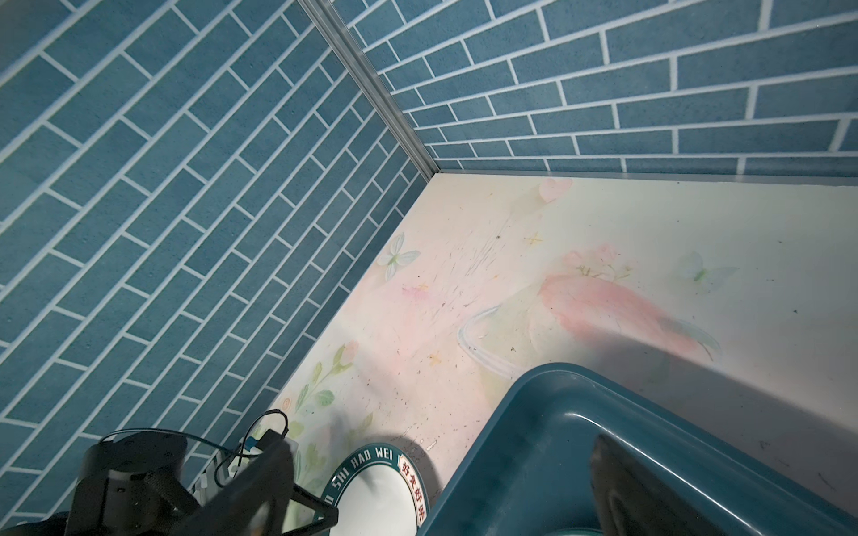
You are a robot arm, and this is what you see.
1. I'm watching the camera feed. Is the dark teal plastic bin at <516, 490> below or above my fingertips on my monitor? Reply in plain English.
The dark teal plastic bin at <516, 490> appears below the fingertips in the image.
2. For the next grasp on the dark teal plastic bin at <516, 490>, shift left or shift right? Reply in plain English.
Right, judging by the image.
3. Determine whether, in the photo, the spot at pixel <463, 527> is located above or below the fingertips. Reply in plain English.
In the photo, the spot at pixel <463, 527> is below the fingertips.
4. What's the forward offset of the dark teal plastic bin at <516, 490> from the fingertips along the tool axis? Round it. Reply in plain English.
11 cm forward.
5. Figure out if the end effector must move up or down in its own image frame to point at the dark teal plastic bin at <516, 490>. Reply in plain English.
The gripper should go down.
